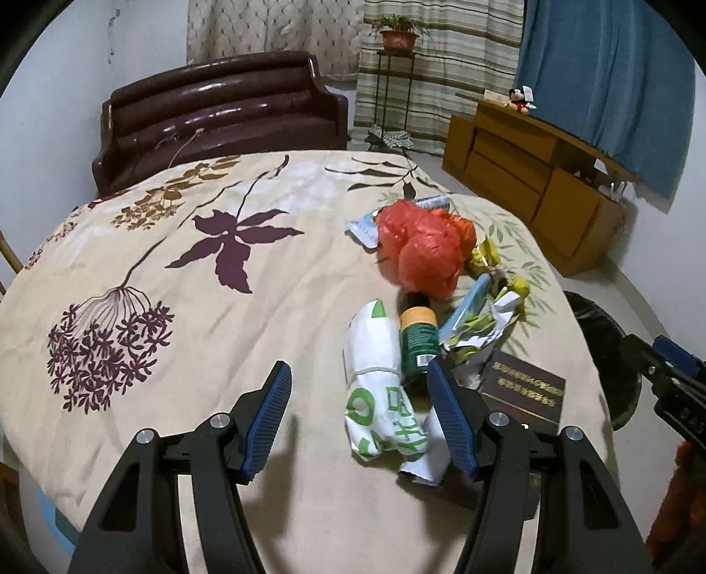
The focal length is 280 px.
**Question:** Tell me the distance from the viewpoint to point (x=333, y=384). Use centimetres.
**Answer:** The distance between the lens and point (x=333, y=384) is 14.8 cm.

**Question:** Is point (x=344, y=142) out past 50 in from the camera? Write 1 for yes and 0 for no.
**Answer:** 1

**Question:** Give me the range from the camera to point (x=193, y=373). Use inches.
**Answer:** The distance between the lens and point (x=193, y=373) is 5.6 in.

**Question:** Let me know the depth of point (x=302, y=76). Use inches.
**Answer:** Measured from the camera, point (x=302, y=76) is 73.8 in away.

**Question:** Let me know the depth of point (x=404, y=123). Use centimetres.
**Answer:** The distance between the lens and point (x=404, y=123) is 205.9 cm.

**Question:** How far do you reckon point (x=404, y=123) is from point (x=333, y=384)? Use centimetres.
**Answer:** Going straight from point (x=404, y=123) to point (x=333, y=384) covers 245.6 cm.

